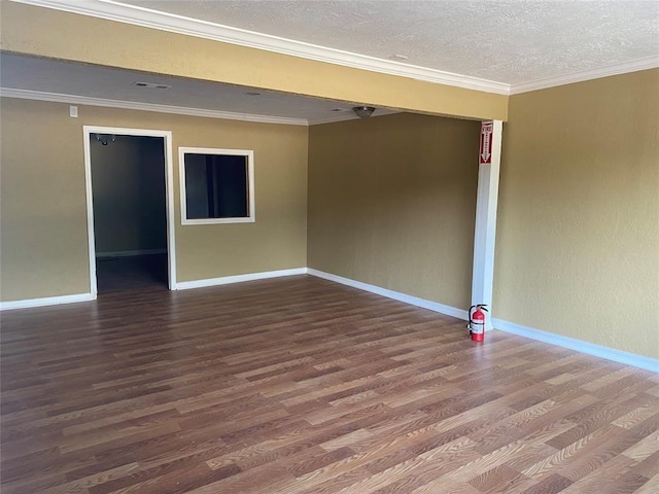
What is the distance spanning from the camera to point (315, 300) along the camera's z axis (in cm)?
618

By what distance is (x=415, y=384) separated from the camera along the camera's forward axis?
3631mm

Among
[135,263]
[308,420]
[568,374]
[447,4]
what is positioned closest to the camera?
[447,4]

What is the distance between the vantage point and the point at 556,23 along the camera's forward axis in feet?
9.29

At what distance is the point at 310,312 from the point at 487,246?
212cm

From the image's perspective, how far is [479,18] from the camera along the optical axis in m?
2.75

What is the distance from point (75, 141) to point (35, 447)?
159 inches

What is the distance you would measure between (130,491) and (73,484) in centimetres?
31

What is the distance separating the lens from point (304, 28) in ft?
9.69

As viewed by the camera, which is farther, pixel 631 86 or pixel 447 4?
pixel 631 86

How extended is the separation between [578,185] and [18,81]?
548 cm

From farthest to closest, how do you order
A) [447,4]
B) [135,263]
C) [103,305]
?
[135,263] → [103,305] → [447,4]

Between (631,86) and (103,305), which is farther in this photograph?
(103,305)

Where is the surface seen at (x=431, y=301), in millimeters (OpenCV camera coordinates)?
(1234, 651, 5758)

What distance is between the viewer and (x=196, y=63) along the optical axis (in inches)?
115

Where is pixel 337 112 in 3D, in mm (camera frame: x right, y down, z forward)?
(106, -1841, 6551)

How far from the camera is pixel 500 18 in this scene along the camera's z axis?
108 inches

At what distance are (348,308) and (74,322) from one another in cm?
301

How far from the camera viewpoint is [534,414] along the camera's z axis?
10.4 feet

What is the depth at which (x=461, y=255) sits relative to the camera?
211 inches

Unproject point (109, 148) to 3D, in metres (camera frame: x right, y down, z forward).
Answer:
(-4.06, -1.81, 8.82)

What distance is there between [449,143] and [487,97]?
85cm

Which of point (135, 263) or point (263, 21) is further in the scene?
point (135, 263)
